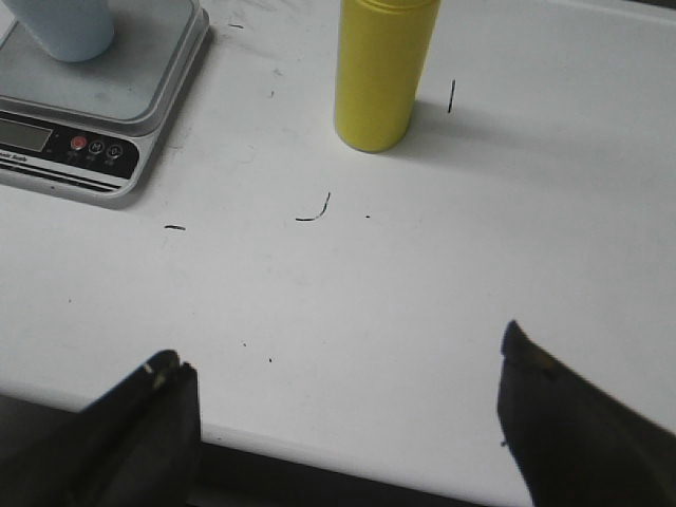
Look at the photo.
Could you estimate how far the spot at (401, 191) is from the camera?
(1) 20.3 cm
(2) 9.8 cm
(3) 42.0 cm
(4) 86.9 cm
(3)
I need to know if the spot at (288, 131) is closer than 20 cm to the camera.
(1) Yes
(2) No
(2)
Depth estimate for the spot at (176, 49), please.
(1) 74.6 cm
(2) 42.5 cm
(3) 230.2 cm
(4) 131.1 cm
(2)
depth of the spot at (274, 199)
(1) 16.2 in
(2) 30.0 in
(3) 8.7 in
(1)
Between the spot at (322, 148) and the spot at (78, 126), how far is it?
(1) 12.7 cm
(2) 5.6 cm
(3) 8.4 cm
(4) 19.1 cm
(4)
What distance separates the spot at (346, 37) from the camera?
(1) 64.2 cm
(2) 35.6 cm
(2)
